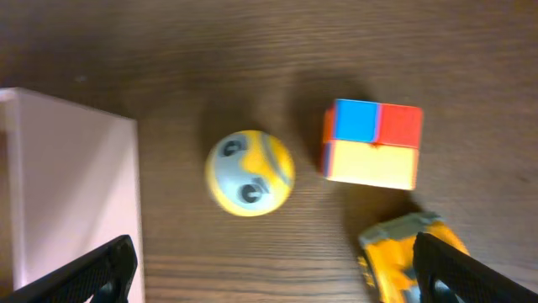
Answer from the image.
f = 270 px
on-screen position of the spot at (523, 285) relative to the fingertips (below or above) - below
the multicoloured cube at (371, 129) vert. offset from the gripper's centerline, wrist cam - up by 0.015 m
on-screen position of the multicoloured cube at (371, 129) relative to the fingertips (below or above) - above
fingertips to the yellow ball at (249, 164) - 0.073 m
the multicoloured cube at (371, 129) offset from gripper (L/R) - right by 0.063 m
